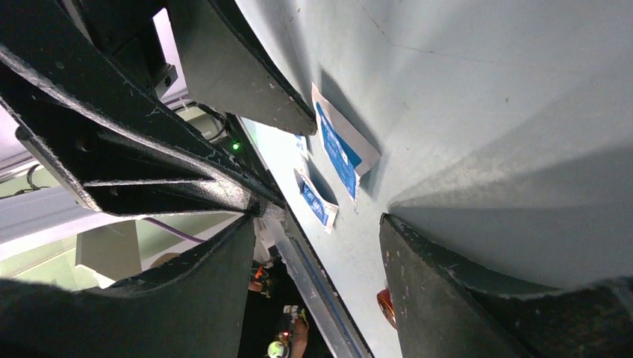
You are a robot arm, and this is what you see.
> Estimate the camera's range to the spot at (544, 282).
around 3.1 in
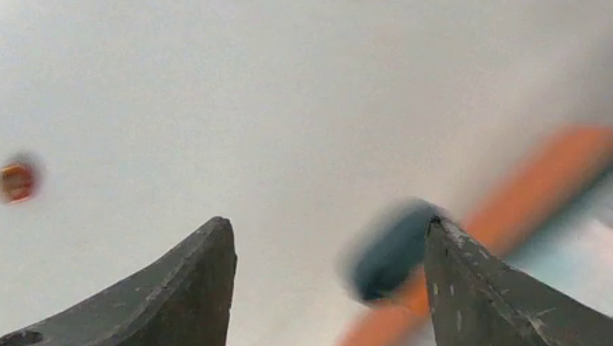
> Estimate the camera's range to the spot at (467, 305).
around 3.9 in
